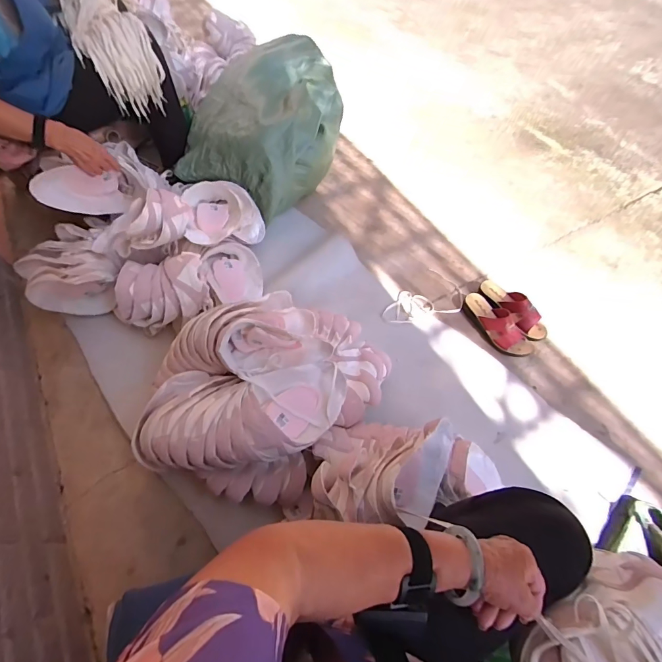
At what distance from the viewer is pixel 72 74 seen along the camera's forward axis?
0.934 metres

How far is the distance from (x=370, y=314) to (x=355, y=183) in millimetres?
614

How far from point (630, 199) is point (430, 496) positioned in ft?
5.112

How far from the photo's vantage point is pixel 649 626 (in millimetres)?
387

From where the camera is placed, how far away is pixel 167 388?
2.432ft

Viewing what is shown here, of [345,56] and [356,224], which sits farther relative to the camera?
[345,56]

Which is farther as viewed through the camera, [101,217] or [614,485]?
[101,217]

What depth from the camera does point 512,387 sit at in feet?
3.263

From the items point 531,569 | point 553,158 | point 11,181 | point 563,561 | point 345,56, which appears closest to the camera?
point 531,569

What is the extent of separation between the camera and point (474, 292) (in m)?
1.145

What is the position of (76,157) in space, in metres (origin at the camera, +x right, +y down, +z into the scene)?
(-0.587, -0.399, 0.859)

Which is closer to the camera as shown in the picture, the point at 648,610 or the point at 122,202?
the point at 648,610

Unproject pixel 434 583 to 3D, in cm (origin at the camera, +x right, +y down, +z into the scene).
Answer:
(9.1, 22.3, 32.9)

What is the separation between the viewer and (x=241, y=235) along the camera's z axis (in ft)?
3.649

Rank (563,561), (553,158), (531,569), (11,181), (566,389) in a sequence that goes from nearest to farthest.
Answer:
(531,569) → (563,561) → (566,389) → (11,181) → (553,158)

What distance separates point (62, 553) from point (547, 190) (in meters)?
1.875

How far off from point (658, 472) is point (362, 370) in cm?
72.5

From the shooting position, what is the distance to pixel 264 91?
46.83 inches

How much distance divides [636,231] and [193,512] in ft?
5.845

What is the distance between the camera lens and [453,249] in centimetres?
126.9

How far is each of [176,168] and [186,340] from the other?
678 millimetres

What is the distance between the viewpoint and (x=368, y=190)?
141.1cm

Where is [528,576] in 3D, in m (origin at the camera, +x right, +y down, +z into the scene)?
(0.192, 0.239, 0.362)
